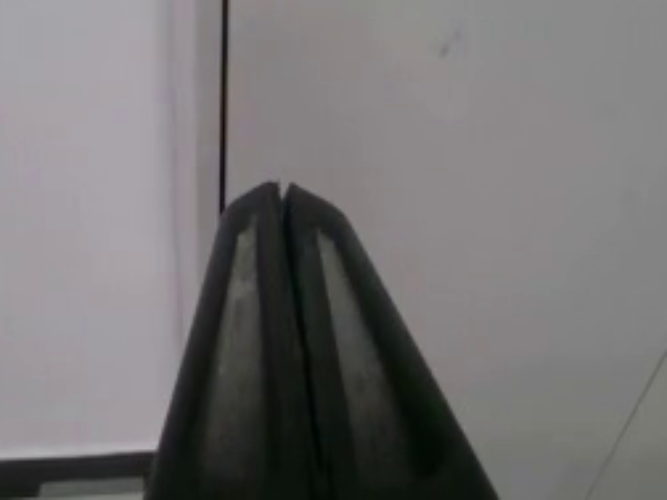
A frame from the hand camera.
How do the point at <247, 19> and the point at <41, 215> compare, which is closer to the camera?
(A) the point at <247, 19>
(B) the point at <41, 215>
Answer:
A
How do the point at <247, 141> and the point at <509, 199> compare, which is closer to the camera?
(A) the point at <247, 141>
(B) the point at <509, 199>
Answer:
A
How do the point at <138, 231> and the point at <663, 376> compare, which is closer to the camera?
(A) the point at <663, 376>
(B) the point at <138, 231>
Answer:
A
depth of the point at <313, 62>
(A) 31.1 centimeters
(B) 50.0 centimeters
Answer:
A
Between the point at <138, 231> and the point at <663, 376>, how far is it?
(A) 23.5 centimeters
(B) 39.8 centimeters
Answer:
B
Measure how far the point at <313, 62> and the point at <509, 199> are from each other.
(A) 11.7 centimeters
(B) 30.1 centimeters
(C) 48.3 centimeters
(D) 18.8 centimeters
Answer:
A
